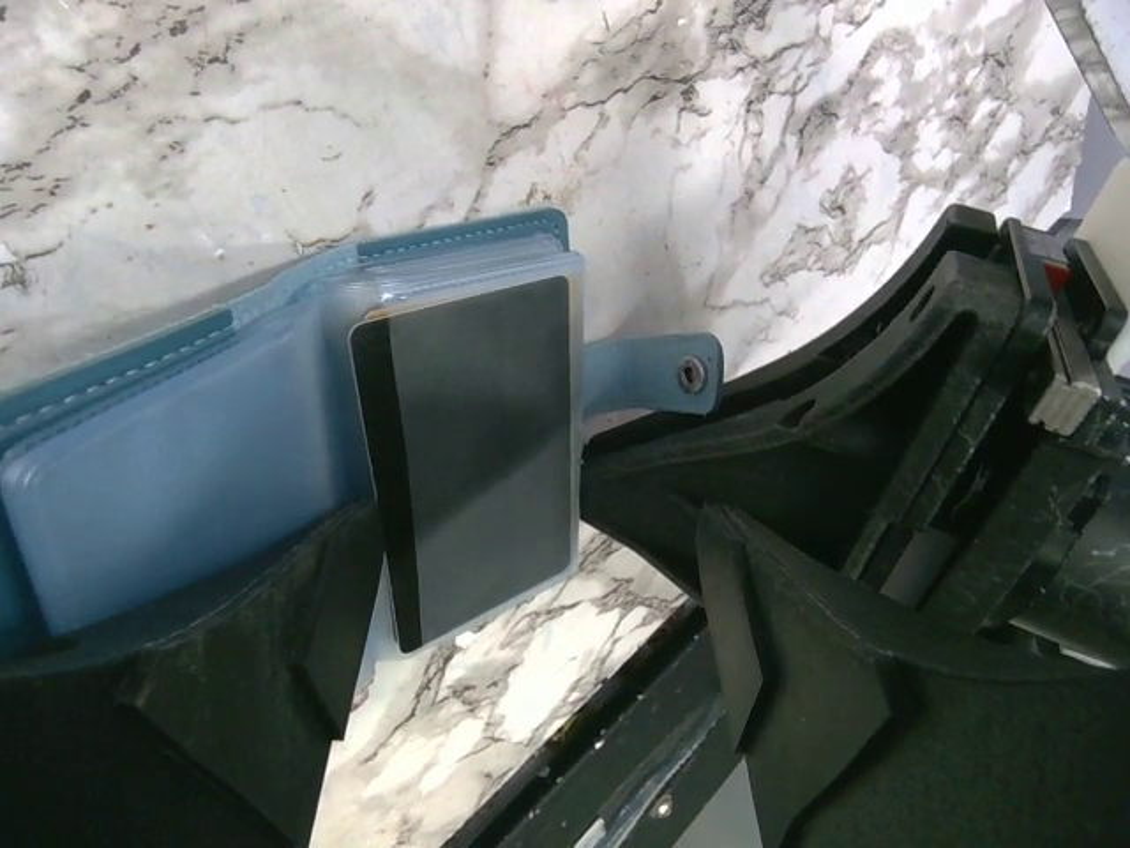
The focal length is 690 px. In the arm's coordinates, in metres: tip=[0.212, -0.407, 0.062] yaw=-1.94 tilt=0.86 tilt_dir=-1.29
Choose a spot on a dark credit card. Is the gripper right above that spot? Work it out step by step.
Dark credit card: pixel (475, 449)
Spot straight below the gripper: (483, 488)
Offset right in the picture: about -0.002 m
Offset up in the picture: about 0.010 m
Picture right, in the arm's axes = (cos(yaw), sin(yaw)) = (cos(-1.94), sin(-1.94)) = (-0.361, -0.933)
Picture up, in the arm's axes = (-sin(yaw), cos(yaw)) = (0.933, -0.361)
Move = offset right * picture right + offset up * picture up = -0.002 * (-0.361, -0.933) + 0.010 * (0.933, -0.361) = (0.010, -0.002) m
Goal = tip + move = (0.212, -0.407) + (0.010, -0.002) = (0.222, -0.409) m
Length of the move = sqrt(0.010^2 + (-0.002)^2) = 0.010 m
Lined up (within 0.02 m)? 0.010 < 0.02, so yes
